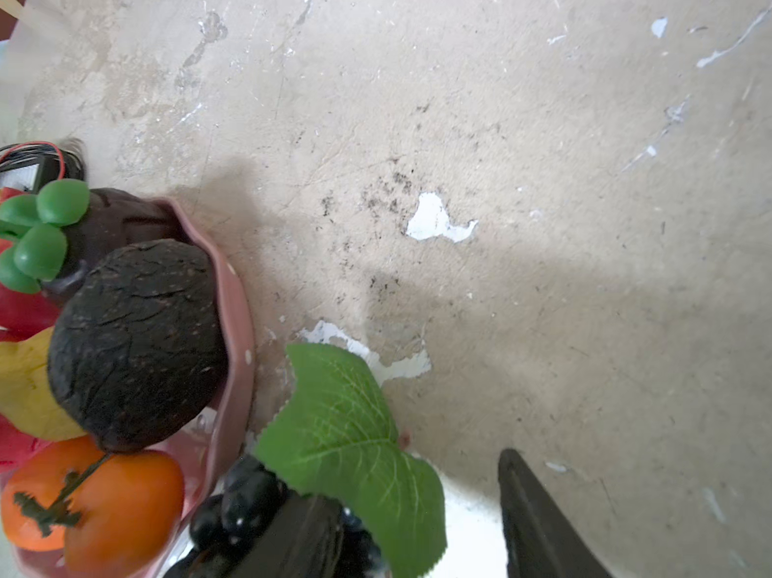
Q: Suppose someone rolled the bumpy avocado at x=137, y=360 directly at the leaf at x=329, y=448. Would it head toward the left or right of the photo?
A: Right
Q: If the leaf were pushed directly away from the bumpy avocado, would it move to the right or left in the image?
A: Right
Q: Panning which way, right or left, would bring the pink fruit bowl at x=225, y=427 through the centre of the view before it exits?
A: Left
